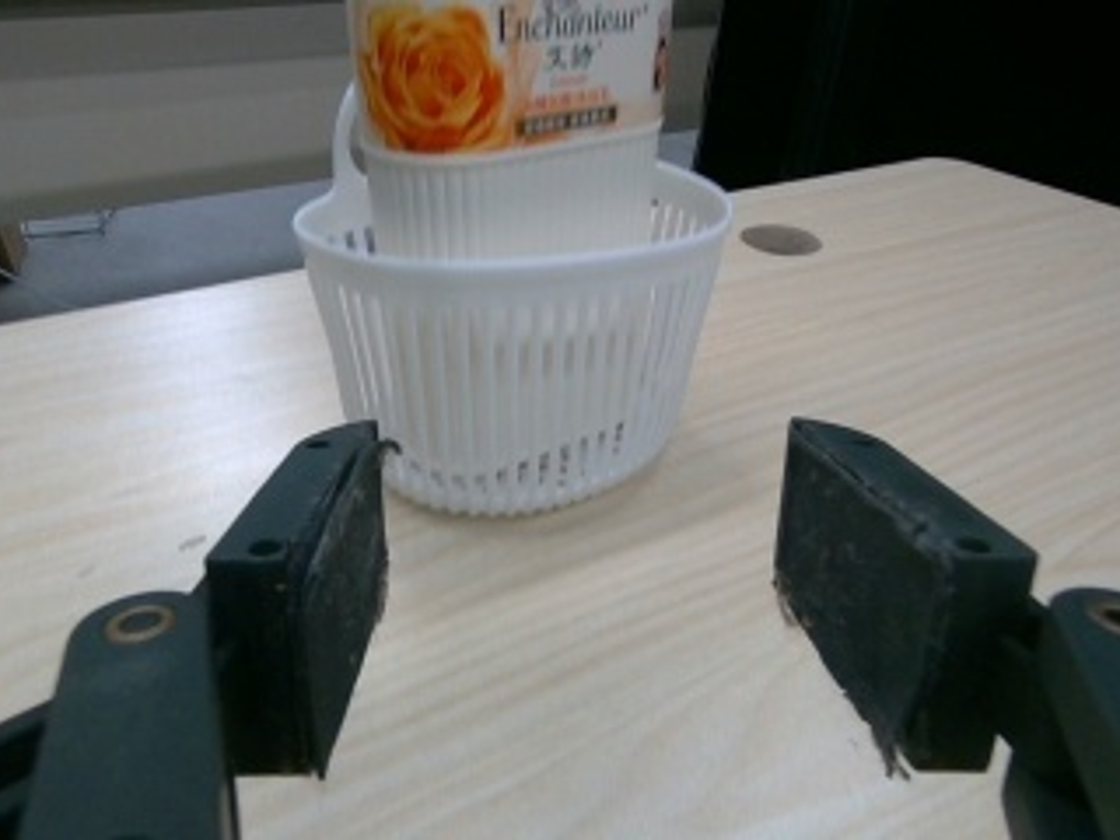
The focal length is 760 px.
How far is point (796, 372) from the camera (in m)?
0.365
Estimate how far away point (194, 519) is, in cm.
26.9
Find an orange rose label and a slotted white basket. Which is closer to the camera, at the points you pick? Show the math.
Orange rose label: pixel (495, 75), depth ≈ 19.7 cm
Slotted white basket: pixel (512, 358), depth ≈ 22.1 cm
Compare the depths: 19.7 < 22.1
Closer: orange rose label
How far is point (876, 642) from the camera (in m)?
0.081
